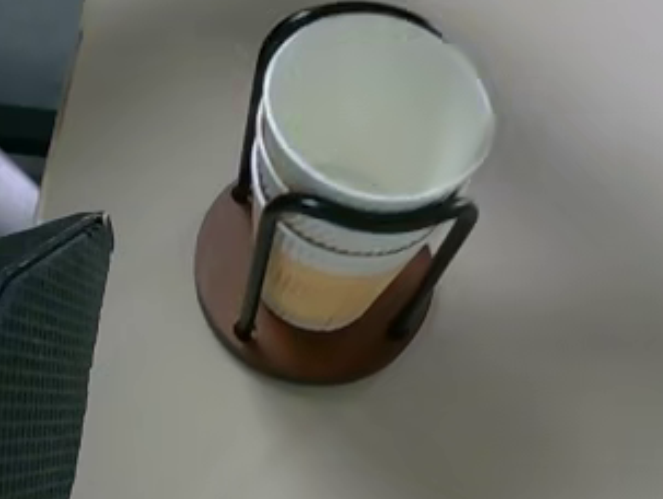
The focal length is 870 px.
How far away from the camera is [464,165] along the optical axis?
0.26 m

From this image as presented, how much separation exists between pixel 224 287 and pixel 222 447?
6.3cm

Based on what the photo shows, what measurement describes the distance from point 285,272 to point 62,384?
0.22m

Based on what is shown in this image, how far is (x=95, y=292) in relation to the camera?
0.10m

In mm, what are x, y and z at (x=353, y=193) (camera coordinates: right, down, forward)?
(6, -16, 250)

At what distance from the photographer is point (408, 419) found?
1.162 feet

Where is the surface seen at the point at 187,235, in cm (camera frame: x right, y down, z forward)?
(-6.2, -0.7, 37.0)

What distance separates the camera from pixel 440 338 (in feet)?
1.22

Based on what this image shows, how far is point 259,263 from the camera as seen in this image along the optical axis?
0.30 metres

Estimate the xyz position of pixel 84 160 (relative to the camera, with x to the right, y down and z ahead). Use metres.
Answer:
(-0.108, -0.039, 0.376)

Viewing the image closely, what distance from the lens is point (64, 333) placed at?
8.8 centimetres

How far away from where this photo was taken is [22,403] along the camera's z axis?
0.08 meters

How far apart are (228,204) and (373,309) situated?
0.08 metres

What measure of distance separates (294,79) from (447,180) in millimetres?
57

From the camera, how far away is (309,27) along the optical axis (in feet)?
0.85

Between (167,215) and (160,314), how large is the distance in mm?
45

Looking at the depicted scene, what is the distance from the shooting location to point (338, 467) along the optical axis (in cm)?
34.1
